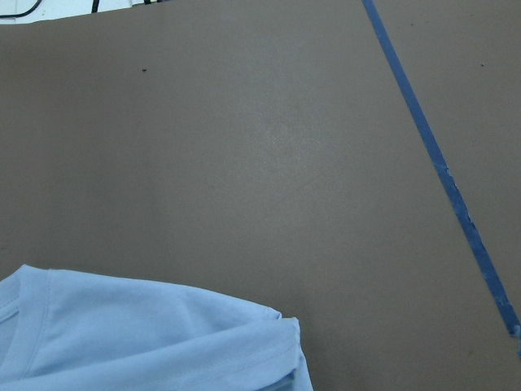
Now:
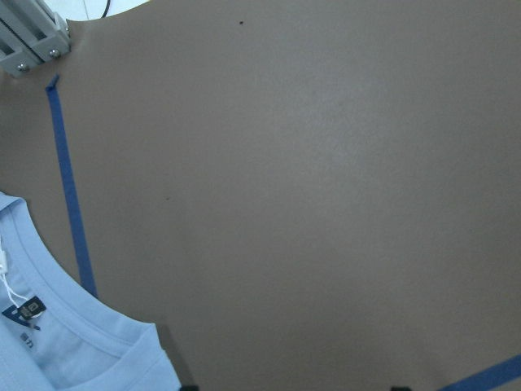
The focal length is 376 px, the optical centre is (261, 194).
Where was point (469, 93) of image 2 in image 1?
[336, 204]
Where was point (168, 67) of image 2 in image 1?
[55, 98]
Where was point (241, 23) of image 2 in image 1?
[144, 70]
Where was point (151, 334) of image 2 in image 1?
out of view
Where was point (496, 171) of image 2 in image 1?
[336, 293]
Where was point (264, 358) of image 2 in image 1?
out of view
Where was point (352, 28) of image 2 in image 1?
[251, 106]
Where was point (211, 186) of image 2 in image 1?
[55, 243]
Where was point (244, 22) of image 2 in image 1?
[147, 70]
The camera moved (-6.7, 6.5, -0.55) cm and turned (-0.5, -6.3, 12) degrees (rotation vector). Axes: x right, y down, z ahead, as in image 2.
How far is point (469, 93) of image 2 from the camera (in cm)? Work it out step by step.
Match in image 1: (336, 204)
Lens distortion: small
Corrected for the turn = (336, 204) rotated by (0.5, 6.3, -12) degrees = (380, 180)
Shift in x = 380 − 469 = -89 px
Pixels from centre = 380 − 261 = 119 px
Depth = (focal length × move right − pixels from centre × move ahead) / shift = (376 × (-6.7) − 119 × (-0.55)) / (-89) = (-2519.2 − (-65.45)) / (-89) = -2453.75 / (-89) = 27.6 cm
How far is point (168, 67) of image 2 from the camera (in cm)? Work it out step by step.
Match in image 1: (55, 98)
Lens distortion: small
Corrected for the turn = (55, 98) rotated by (0.5, 6.3, -12) degrees = (91, 138)
Shift in x = 91 − 168 = -77 px
Pixels from centre = 91 − 261 = -170 px
Depth = (focal length × move right − pixels from centre × move ahead) / shift = (376 × (-6.7) − (-170) × (-0.55)) / (-77) = (-2519.2 − 93.5) / (-77) = -2612.7 / (-77) = 33.9 cm
